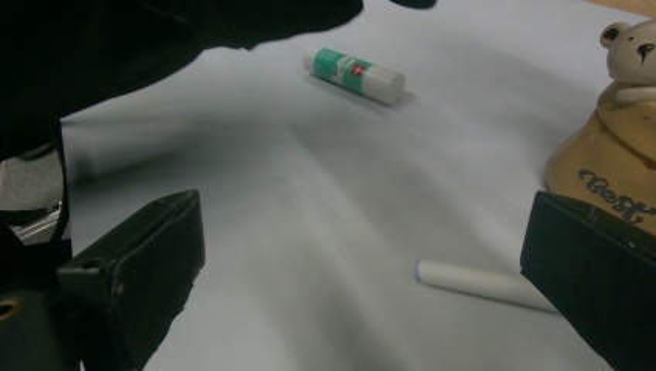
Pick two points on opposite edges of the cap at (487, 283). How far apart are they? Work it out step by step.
Actual size ≈ 1.3 cm
Endpoints: (484, 298), (490, 271)
Size in the image = √((490 - 484)² + (298 - 271)²) = 28 px
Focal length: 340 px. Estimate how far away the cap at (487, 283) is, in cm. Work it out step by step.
Depth = focal length × actual size / size in the image = 340 × 1.3 / 28 = 15.8 cm
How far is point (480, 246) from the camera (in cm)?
18.5
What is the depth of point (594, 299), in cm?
6.7
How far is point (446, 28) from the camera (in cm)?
34.0
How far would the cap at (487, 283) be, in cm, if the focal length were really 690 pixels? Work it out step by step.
Depth = focal length × actual size / size in the image = 690 × 1.3 / 28 = 32.0 cm
